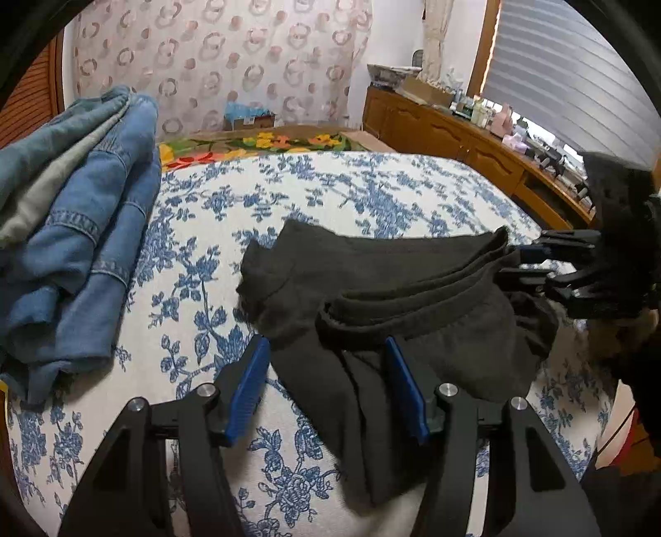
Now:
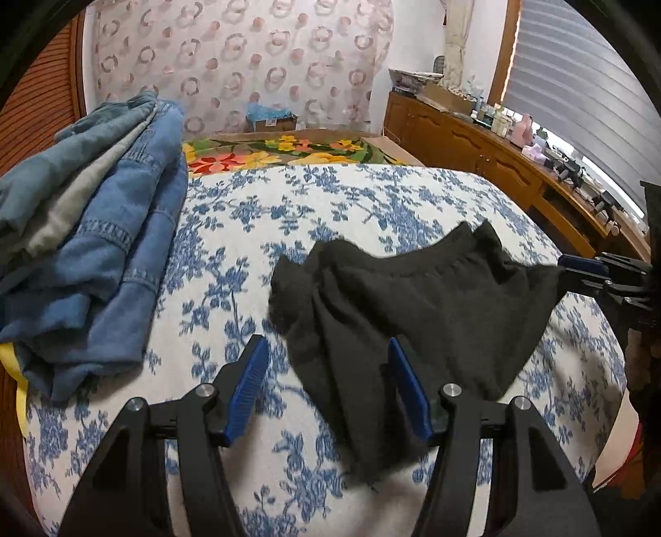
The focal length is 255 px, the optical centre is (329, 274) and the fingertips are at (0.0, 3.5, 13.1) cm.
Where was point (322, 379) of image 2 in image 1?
[297, 371]
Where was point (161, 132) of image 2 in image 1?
[133, 124]
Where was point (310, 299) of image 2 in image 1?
[282, 285]
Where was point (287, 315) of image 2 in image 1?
[258, 302]
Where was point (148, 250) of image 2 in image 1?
[117, 242]
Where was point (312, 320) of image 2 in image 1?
[286, 308]
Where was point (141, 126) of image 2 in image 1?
[113, 119]
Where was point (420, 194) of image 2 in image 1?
[398, 179]
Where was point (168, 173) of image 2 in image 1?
[140, 166]
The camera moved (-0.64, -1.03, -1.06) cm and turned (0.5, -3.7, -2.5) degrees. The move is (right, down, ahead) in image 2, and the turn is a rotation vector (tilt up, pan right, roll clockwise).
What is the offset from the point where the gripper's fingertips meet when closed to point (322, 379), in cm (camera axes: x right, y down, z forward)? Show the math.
Same point in image 1: (297, 371)
Lens distortion: small
Without the rotation = (297, 371) rotated by (-0.5, 3.7, 2.5) degrees = (309, 372)
Shift in x = 309 − 322 = -13 px
Pixels from centre = 309 − 329 = -20 px
Depth = (focal length × move right − pixels from centre × move ahead) / shift = (255 × (-0.64) − (-20) × (-1.06)) / (-13) = (-163.2 − 21.2) / (-13) = -184.4 / (-13) = 14.2 cm
Right of the camera ≈ -0.4 cm
Down from the camera ≈ 6.3 cm
Offset = (right, down, depth) − fingertips = (-0.4, 6.3, 14.2) − (0.0, 3.5, 13.1) = (-0.4, 2.8, 1.1) cm
Between the fingers? no
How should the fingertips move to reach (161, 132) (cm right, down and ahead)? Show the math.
Same point in image 1: (133, 124)
Lens distortion: too large to triangulate
Estimated depth ≈ 17.2 cm
Right of the camera ≈ -15.7 cm
Down from the camera ≈ -13.3 cm
Offset = (right, down, depth) − fingertips = (-15.7, -13.3, 17.2) − (0.0, 3.5, 13.1) = (-15.7, -16.8, 4.1) cm
Between the fingers? no
